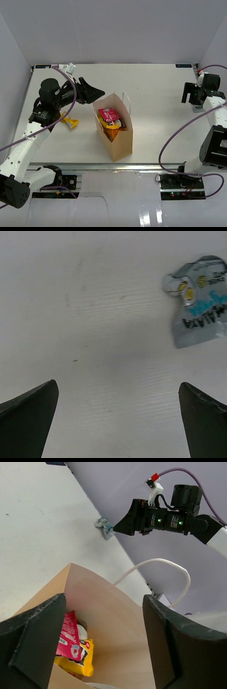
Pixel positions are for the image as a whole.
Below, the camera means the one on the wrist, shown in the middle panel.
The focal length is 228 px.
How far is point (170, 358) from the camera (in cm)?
26.7
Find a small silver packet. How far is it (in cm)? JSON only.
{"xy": [205, 300], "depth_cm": 23.2}
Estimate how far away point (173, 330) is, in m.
0.256
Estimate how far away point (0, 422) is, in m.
0.084
